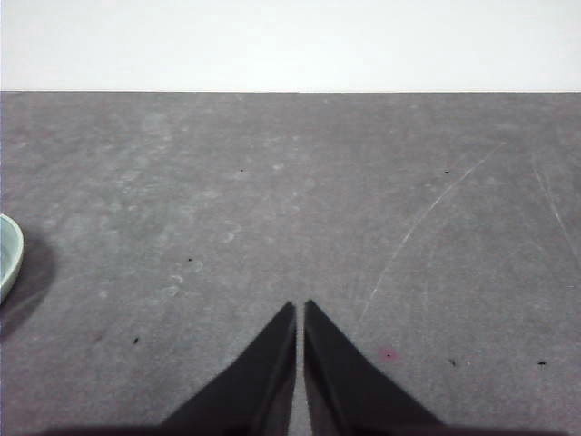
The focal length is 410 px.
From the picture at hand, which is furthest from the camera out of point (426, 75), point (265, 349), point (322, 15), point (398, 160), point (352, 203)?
point (426, 75)

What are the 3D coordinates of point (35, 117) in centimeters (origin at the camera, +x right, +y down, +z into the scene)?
(-38.1, -14.5, 59.9)

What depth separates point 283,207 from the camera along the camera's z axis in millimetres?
390

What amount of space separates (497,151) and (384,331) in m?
0.324

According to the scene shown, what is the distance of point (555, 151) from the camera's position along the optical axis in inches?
19.15

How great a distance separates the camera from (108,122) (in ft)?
1.899

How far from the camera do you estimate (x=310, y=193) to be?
0.411m

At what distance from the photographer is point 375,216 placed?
1.233ft

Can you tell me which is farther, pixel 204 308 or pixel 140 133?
pixel 140 133

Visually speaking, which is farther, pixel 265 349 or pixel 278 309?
pixel 278 309

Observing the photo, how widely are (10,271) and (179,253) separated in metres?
0.112

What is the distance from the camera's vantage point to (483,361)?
245 millimetres

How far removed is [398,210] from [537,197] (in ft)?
0.462

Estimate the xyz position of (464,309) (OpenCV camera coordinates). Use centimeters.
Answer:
(11.3, 6.3, 28.0)

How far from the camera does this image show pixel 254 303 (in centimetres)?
28.6

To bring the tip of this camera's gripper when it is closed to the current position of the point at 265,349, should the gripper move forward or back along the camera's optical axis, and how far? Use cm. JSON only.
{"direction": "back", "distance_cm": 3.2}

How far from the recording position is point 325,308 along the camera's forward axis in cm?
28.2

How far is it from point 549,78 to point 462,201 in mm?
409

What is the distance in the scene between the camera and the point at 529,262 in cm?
31.9

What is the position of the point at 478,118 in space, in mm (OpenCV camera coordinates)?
(255, -138, 578)

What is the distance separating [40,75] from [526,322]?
2.546 feet

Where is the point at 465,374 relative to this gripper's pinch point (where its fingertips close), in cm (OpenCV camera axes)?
(9.6, 6.2, 11.5)

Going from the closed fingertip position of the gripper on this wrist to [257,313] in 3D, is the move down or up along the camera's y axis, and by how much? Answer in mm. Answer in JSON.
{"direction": "down", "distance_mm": 37}

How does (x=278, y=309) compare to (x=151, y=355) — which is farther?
(x=278, y=309)

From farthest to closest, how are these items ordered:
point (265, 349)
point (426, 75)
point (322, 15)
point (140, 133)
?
point (426, 75)
point (322, 15)
point (140, 133)
point (265, 349)

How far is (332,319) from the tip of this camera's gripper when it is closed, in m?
0.157

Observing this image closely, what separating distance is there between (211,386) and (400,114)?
1.879 feet
